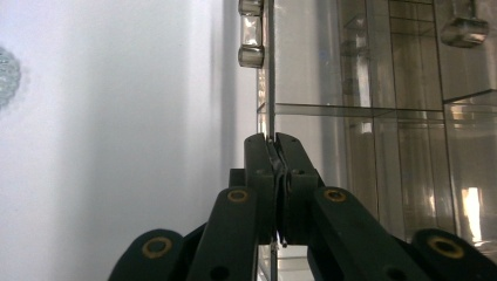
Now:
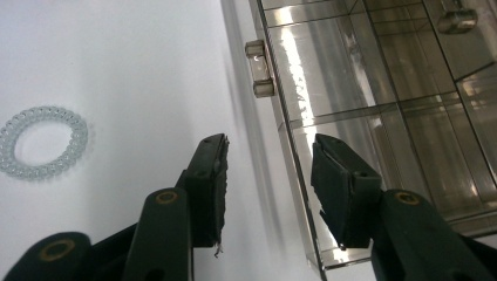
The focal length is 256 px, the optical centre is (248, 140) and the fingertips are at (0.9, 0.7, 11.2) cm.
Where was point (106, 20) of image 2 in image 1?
out of view
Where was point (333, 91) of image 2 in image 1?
[326, 80]
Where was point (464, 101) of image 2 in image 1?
[447, 123]
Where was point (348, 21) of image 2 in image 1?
[363, 4]
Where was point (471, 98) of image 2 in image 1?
[456, 122]
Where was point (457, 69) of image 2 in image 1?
[450, 89]
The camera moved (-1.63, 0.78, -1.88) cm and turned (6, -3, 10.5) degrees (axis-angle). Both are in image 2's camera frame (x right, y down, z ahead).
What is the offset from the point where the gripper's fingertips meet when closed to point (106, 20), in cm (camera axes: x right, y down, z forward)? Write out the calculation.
Same point in image 1: out of view, so can't triangulate
Depth ~ 19.4 cm
Right of the camera ~ -10.9 cm
Down from the camera ~ -9.2 cm
Offset = (right, down, depth) - fingertips = (-10.9, -9.2, 19.4) - (0.9, 0.7, 11.2) = (-11.8, -9.9, 8.2) cm
Between the fingers? no
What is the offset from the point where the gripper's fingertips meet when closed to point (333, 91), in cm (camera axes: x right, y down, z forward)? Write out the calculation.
Same point in image 1: (326, 80)
Lens distortion: small
With the camera's turn undone = (326, 80) rotated by (-6, 3, -10.5) degrees = (329, 93)
Shift in x = 329 - 333 = -4 px, too small to triangulate
Depth ~ 19.9 cm
Right of the camera = (x - centre x) * depth / focal length = (333 - 248) * 19.9 / 256 = 6.6 cm
Down from the camera = (y - centre y) * depth / focal length = (91 - 140) * 19.9 / 256 = -3.8 cm
Offset = (right, down, depth) - fingertips = (6.6, -3.8, 19.9) - (0.9, 0.7, 11.2) = (5.7, -4.5, 8.7) cm
Between the fingers? no
